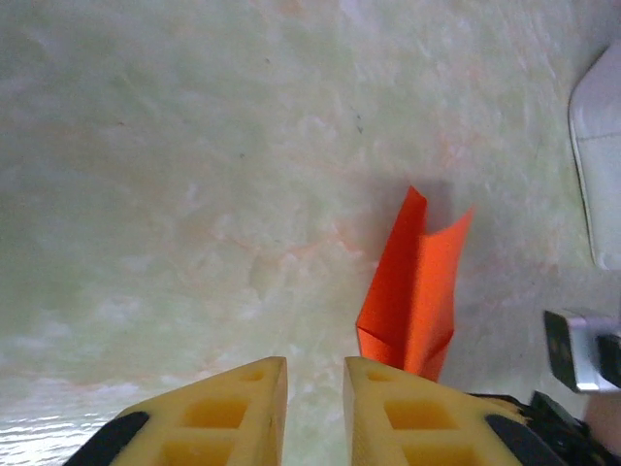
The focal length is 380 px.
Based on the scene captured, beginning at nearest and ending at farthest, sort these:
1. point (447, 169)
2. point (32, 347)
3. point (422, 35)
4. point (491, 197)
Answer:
point (32, 347)
point (422, 35)
point (447, 169)
point (491, 197)

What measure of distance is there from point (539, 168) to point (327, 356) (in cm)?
30.5

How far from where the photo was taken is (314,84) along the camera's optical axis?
0.647 ft

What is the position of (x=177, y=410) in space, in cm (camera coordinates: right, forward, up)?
(-2.3, 6.6, -3.1)

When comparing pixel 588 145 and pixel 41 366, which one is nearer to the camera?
pixel 41 366

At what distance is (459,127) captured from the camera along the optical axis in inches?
11.18

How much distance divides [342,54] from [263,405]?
19.2cm

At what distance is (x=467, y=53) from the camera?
0.287m

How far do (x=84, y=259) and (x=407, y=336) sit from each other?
182 millimetres

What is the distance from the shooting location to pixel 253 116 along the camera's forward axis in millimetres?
176

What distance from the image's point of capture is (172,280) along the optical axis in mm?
156

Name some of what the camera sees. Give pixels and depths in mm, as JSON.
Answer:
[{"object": "paper", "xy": [417, 291], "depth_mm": 231}]

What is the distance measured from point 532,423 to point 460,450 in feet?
0.623

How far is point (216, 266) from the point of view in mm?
168

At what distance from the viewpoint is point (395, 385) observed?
7.4 cm

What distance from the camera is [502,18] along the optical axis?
1.048 feet

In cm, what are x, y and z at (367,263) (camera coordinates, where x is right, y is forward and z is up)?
(3.4, 22.7, -1.8)

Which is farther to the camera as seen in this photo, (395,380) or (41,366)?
(41,366)
